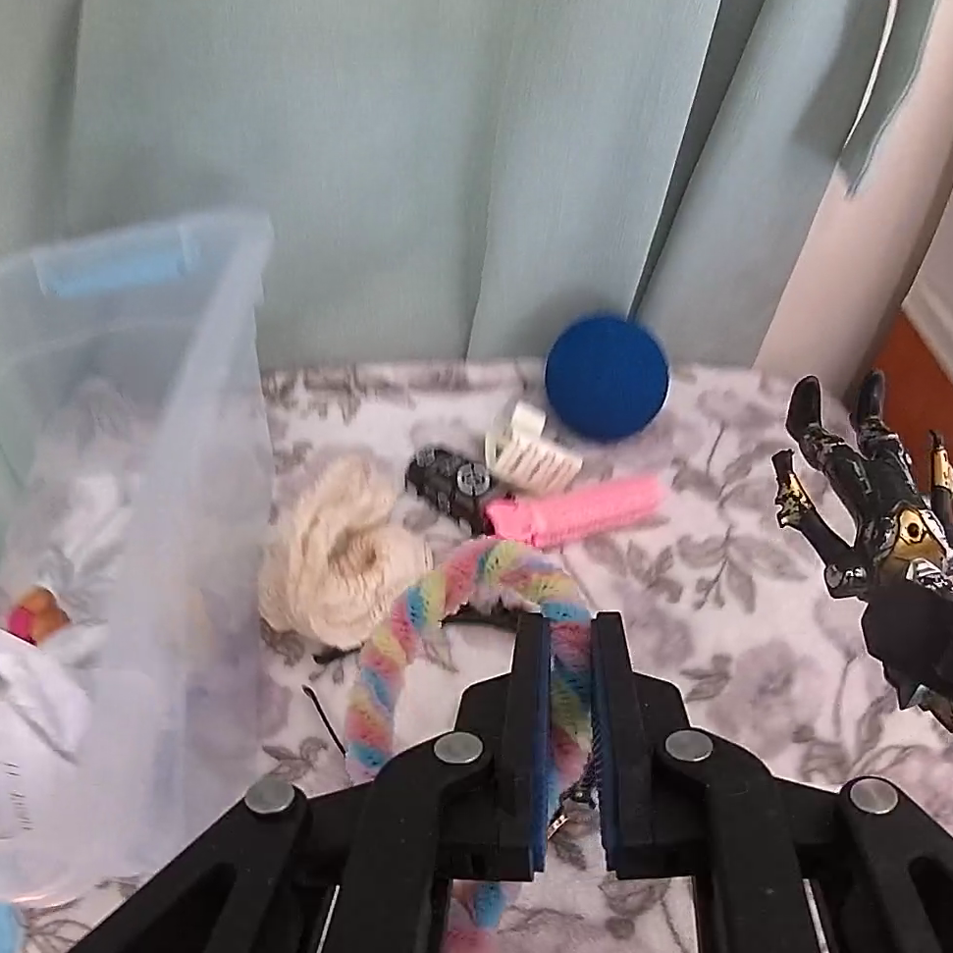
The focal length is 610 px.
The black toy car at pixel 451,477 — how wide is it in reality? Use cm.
It's about 3.6 cm across.
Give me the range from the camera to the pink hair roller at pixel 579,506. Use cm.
The camera is 33.3 cm from the pink hair roller at pixel 579,506.
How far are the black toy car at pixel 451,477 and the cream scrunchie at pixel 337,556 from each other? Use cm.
~8.7 cm
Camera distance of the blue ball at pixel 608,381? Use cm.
Depth: 37.1 cm.
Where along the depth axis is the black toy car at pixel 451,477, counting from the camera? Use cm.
Approximately 33.2 cm.
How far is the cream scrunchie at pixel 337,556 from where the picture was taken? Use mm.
Roughly 266 mm.
